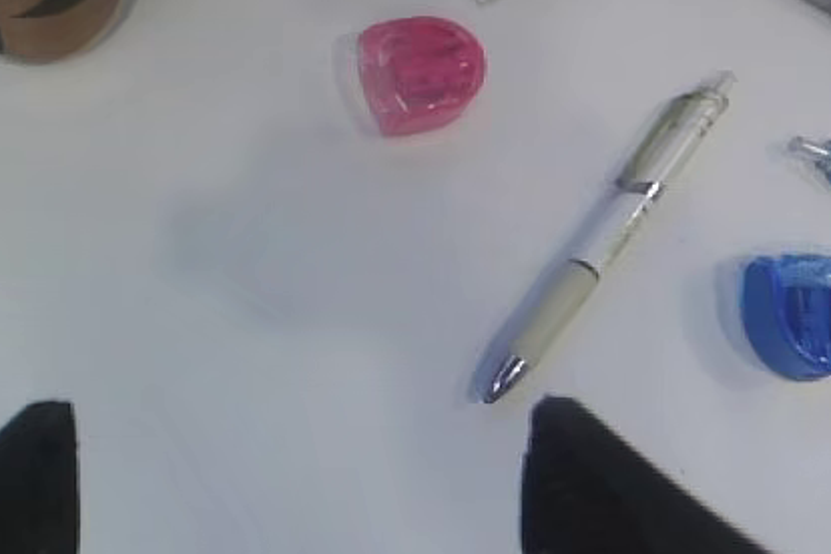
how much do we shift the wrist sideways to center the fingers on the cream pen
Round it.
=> Right by 0.10m
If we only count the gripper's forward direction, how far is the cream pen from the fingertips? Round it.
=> 0.20m
